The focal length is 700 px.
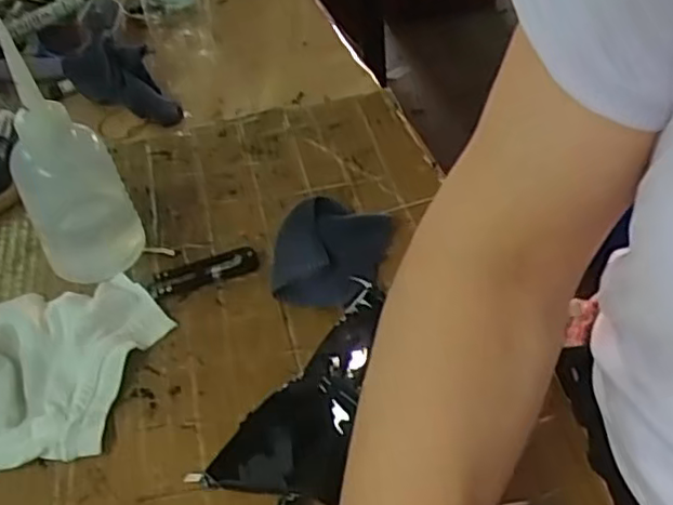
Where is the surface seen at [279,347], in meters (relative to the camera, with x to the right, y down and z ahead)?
(-0.035, 0.058, 0.425)

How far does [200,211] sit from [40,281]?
0.119m

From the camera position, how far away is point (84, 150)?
0.431 meters

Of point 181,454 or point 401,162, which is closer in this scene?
point 181,454

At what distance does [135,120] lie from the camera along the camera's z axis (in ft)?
2.001

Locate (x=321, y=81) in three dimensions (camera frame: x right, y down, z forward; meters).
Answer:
(-0.014, -0.161, 0.661)

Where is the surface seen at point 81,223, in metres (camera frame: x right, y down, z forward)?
(-0.163, -0.019, 0.447)

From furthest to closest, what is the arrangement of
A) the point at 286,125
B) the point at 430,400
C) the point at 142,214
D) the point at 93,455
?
1. the point at 286,125
2. the point at 142,214
3. the point at 93,455
4. the point at 430,400

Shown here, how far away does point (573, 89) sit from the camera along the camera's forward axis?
0.217 m

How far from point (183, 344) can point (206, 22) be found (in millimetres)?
400

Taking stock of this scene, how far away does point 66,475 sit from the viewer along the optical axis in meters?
0.371

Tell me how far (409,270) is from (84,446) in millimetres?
208

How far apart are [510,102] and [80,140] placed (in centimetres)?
27.1

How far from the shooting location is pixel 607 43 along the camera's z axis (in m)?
0.208

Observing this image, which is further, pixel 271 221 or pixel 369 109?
pixel 369 109

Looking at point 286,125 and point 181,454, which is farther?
point 286,125

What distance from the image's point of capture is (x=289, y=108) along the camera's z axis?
0.582 m

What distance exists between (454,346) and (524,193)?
0.066 m

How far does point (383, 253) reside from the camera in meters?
0.470

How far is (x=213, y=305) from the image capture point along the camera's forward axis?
448 millimetres

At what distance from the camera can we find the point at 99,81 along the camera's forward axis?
0.609 metres

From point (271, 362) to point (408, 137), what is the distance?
228 mm

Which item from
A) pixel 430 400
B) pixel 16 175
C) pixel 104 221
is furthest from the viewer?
pixel 104 221
